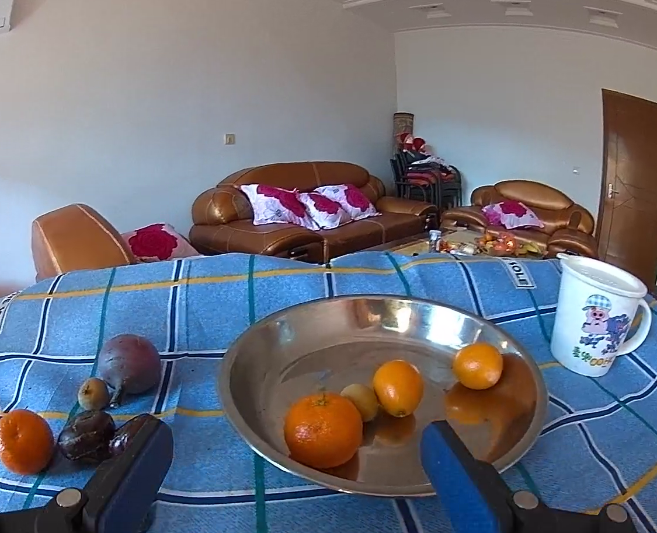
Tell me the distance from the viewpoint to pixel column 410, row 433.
0.22 m
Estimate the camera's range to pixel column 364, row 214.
3.02 m
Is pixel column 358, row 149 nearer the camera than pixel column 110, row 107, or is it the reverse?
pixel column 110, row 107
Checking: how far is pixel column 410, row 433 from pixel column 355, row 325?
0.13 m
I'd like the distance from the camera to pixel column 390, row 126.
4.30 m
